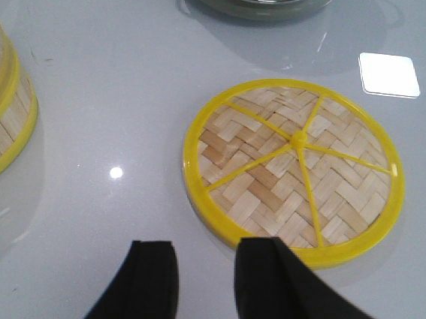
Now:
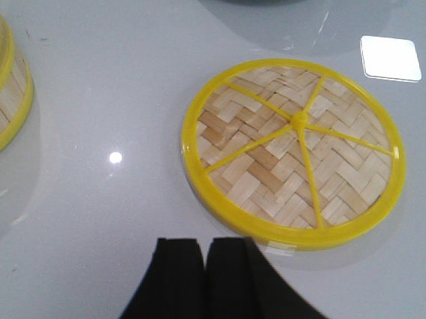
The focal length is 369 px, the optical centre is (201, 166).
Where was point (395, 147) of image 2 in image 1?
[393, 165]
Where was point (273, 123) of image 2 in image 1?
[273, 142]
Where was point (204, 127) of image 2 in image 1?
[205, 146]
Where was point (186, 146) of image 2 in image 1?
[187, 165]
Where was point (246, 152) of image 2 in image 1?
[246, 171]
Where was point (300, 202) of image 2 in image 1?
[301, 221]
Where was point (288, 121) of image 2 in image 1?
[288, 141]
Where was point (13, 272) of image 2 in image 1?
[15, 291]
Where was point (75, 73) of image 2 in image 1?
[78, 93]
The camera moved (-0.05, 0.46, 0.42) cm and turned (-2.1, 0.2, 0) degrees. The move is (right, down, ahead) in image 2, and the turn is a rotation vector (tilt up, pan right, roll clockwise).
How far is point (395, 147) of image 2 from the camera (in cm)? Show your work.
In image 1: (393, 165)
Lens distortion: small
Without the rotation = (393, 165) rotated by (2.1, -0.2, 0) degrees = (392, 151)
Disparity in y = 151 - 147 = 4 px, too small to triangulate
Depth by eye ≈ 36.9 cm
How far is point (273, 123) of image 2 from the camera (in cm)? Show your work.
In image 1: (273, 142)
Lens distortion: small
Without the rotation = (273, 142) rotated by (2.1, -0.2, 0) degrees = (272, 128)
Disparity in y = 128 - 123 = 5 px, too small to triangulate
Depth by eye ≈ 35.6 cm
